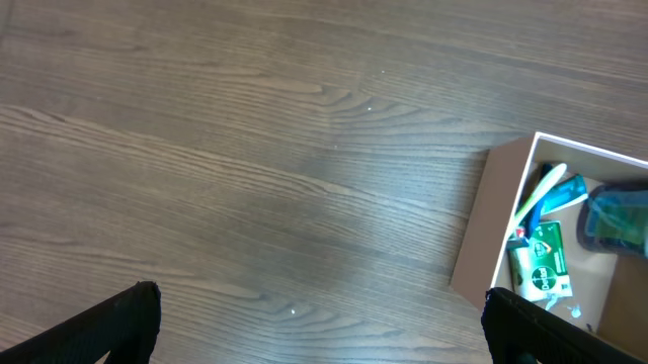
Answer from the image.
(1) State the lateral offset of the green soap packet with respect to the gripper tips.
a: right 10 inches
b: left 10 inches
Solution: a: right 10 inches
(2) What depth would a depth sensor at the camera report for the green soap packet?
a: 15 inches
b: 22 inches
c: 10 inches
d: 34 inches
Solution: a: 15 inches
